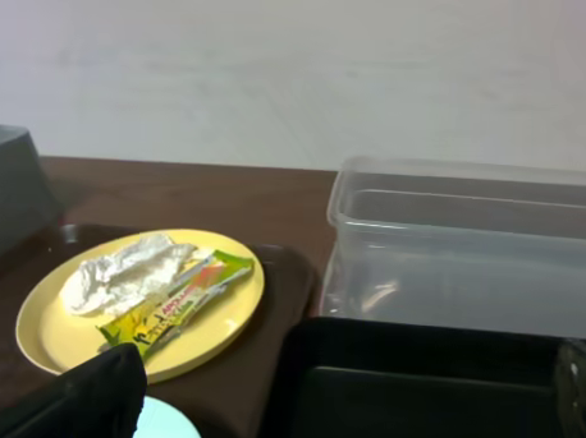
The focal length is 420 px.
Would you say the smooth round pale yellow plate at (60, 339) is less than 500 millimetres from the gripper's fingertips?
Yes
